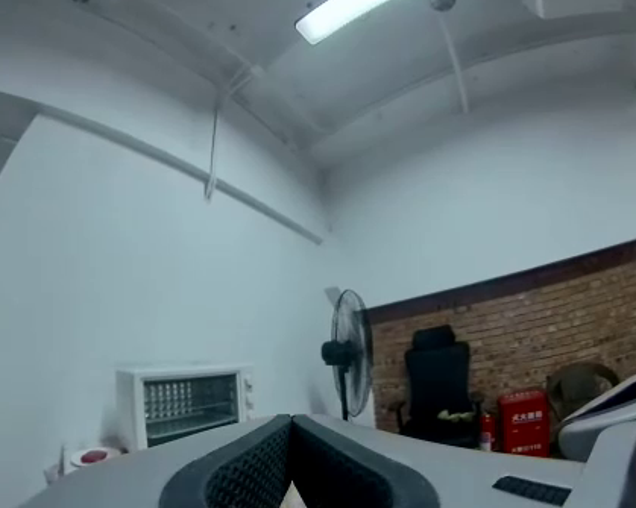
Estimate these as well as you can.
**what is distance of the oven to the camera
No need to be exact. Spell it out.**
sixty-six centimetres

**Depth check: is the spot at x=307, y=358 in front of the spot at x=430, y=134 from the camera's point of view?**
yes

